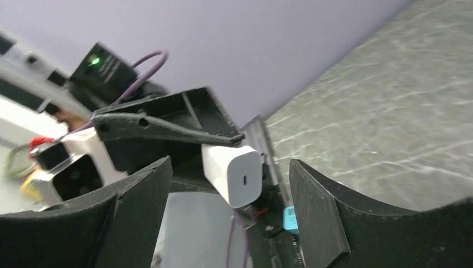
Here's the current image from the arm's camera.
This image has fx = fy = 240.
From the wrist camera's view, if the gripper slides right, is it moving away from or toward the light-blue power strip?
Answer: Toward
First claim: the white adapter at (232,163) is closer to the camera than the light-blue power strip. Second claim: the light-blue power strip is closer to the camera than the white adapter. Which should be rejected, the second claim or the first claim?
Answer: The second claim
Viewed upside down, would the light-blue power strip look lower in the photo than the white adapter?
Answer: No
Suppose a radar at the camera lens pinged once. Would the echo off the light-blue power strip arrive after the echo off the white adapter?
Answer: Yes
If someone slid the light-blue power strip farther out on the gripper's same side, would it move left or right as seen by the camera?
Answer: Right
